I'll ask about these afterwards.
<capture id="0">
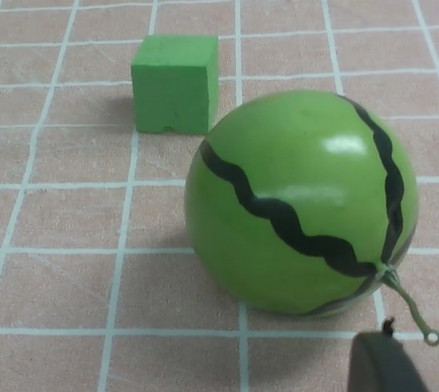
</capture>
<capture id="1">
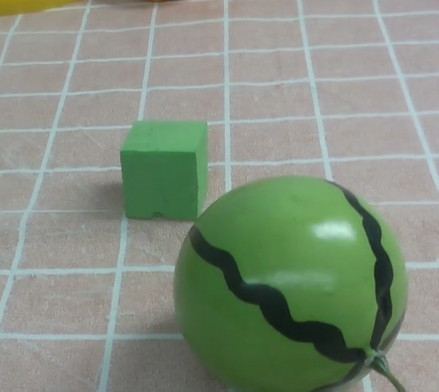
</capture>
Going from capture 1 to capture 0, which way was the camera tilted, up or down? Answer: down
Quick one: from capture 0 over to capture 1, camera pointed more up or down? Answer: up
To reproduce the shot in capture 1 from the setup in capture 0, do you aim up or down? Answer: up
